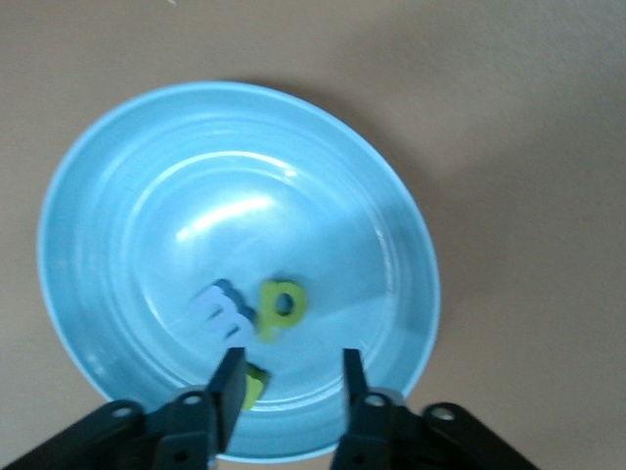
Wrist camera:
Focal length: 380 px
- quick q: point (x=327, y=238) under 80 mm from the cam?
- no
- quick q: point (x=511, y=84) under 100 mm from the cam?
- no
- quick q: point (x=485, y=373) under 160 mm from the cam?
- no
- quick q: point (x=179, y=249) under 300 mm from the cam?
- yes
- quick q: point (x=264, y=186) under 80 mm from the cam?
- no
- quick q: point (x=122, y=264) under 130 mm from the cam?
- no
